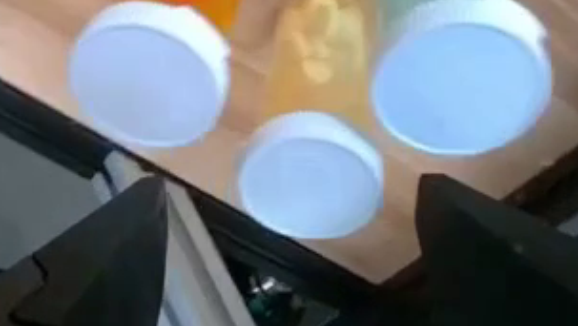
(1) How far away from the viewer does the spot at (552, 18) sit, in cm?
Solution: Its depth is about 15.7 centimetres.
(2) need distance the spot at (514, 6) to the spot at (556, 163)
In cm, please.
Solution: Somewhere around 10.9 centimetres.
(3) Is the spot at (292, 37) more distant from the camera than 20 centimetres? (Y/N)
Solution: N
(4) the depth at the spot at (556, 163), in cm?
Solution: Roughly 18.8 centimetres.
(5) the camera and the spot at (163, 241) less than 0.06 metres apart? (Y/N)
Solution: N
